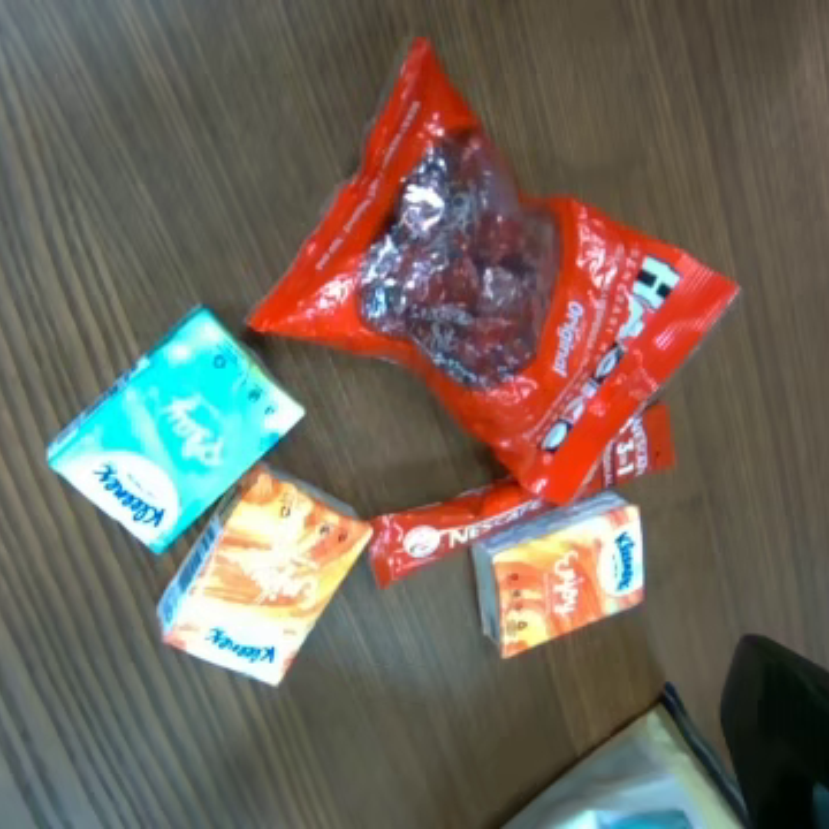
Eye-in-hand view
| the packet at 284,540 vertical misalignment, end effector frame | 90 millimetres down |
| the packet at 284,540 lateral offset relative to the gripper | 25 millimetres left |
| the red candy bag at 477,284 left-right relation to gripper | Right |
